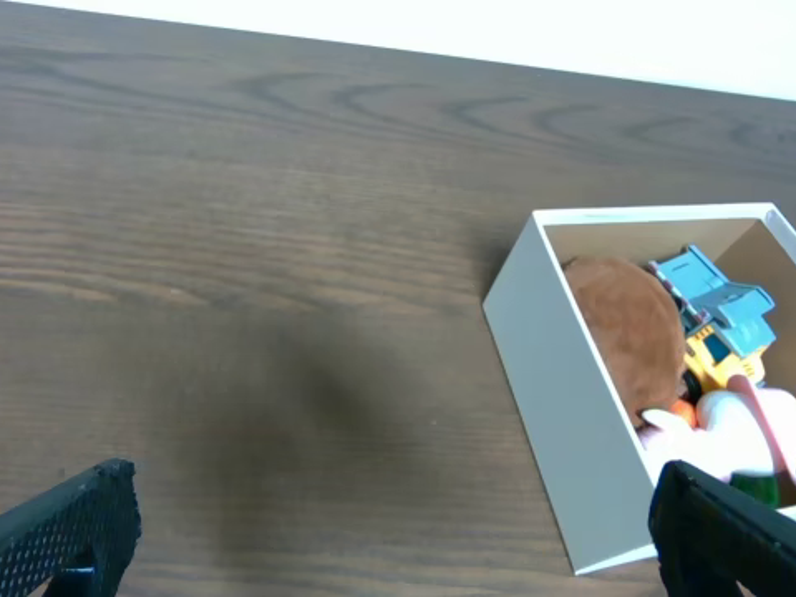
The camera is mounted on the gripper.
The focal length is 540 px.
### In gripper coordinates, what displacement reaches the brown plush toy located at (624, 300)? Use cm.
14.1 cm right, 6.9 cm down, 21.5 cm forward.

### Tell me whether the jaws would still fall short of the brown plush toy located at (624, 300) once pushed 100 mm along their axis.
Yes.

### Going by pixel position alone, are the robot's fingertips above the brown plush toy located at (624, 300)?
No.

